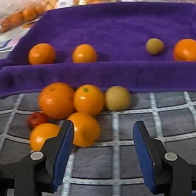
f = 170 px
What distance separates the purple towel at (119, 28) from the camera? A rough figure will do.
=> Roughly 29 cm.
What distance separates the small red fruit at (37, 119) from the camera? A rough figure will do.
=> Roughly 16 cm.
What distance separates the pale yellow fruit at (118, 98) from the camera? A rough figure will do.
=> Roughly 16 cm.
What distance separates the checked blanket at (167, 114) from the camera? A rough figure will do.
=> Roughly 16 cm.
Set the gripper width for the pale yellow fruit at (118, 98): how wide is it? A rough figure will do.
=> Roughly 3 cm.
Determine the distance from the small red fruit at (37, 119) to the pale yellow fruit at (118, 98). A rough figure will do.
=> Roughly 9 cm.
